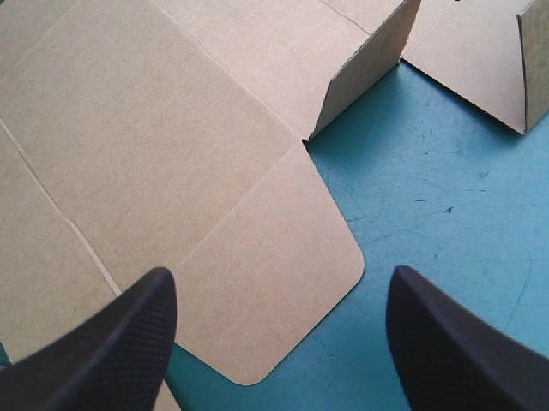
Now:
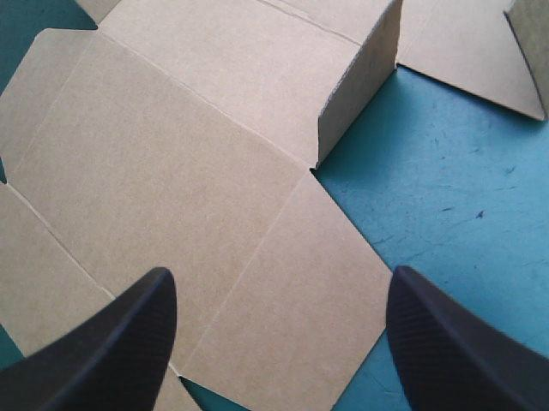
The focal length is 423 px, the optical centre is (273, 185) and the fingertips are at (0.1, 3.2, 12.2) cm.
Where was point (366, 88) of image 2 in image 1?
[371, 72]
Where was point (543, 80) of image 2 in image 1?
[532, 94]
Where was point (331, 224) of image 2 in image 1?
[312, 195]
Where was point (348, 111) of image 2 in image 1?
[351, 90]
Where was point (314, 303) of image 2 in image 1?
[281, 265]
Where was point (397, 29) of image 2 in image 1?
[412, 21]
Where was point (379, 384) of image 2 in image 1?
[326, 349]
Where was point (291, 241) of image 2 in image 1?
[270, 205]
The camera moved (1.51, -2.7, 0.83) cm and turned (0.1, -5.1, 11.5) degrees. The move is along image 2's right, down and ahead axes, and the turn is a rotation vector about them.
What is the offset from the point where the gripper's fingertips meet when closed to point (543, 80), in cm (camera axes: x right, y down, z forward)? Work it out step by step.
Match in image 1: (532, 94)
Lens distortion: small
With the camera's turn undone = (532, 94) rotated by (-0.1, 5.1, -11.5) degrees = (561, 33)
Shift in y = 33 - 80 = -47 px
Pixels from centre = 33 - 185 = -152 px
Depth = (focal length · move down - pixels from centre · move ahead) / shift = (423 · (-2.7) - (-152) · 0.83) / (-47) = (-1142.1 - (-126.16)) / (-47) = -1015.94 / (-47) = 21.6 cm
Right of the camera ≈ 13.6 cm
Down from the camera ≈ -5.3 cm
Offset = (right, down, depth) - fingertips = (13.6, -5.3, 21.6) - (0.1, 3.2, 12.2) = (13.5, -8.5, 9.4) cm
Between the fingers? no
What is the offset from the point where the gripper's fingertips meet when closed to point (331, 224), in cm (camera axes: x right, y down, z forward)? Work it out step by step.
Match in image 1: (312, 195)
Lens distortion: small
With the camera's turn undone = (312, 195) rotated by (-0.1, 5.1, -11.5) degrees = (351, 184)
Shift in y = 184 - 224 = -40 px
Pixels from centre = 184 - 185 = -1 px
Depth = (focal length · move down - pixels from centre · move ahead) / shift = (423 · (-2.7) - (-1) · 0.83) / (-40) = (-1142.1 - (-0.83)) / (-40) = -1141.27 / (-40) = 28.5 cm
Right of the camera = (x - centre x) · depth / focal length = (331 - 273) · 28.5 / 423 = 3.9 cm
Down from the camera = (y - centre y) · depth / focal length = (224 - 185) · 28.5 / 423 = 2.6 cm
Offset = (right, down, depth) - fingertips = (3.9, 2.6, 28.5) - (0.1, 3.2, 12.2) = (3.8, -0.6, 16.3) cm
Between the fingers? no
